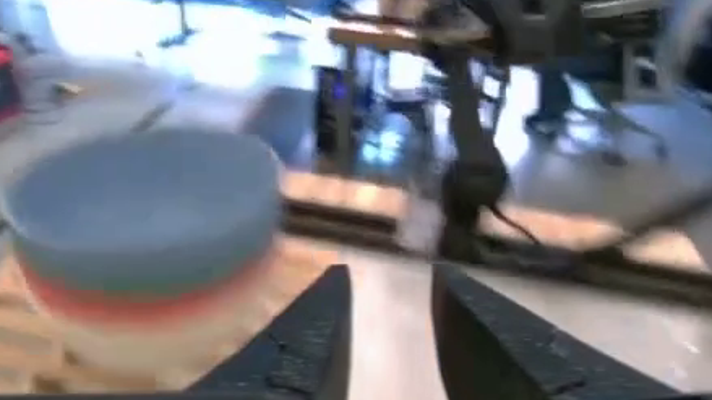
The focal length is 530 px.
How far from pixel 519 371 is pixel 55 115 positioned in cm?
342.2

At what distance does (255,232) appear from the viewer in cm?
26.8

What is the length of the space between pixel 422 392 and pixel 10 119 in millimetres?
3137

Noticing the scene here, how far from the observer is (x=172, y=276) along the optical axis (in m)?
0.25

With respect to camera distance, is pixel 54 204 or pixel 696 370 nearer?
pixel 54 204

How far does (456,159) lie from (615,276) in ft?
0.96

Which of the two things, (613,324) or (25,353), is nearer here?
(25,353)

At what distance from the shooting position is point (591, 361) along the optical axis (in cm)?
6.6

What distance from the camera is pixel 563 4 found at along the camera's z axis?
405 mm

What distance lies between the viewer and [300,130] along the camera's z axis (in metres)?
3.04

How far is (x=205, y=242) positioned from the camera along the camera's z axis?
0.25 meters

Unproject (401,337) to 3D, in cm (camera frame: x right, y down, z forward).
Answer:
(5.3, 16.0, 61.4)

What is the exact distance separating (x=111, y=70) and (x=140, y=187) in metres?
3.78

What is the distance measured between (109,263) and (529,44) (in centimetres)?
35.2

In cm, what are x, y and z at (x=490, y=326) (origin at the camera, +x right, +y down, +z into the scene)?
(2.0, 1.8, 7.7)

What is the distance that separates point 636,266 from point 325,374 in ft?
2.63

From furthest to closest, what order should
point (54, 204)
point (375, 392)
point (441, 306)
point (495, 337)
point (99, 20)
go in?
point (99, 20), point (375, 392), point (54, 204), point (441, 306), point (495, 337)

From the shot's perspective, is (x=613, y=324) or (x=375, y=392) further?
(x=613, y=324)

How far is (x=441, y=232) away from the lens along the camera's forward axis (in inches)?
29.39

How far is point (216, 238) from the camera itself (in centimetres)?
25.0

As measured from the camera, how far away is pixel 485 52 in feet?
1.51

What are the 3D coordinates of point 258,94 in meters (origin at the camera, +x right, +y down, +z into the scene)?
(-0.647, -0.700, 3.471)

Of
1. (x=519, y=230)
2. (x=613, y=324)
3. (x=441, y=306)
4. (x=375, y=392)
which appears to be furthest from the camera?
(x=519, y=230)
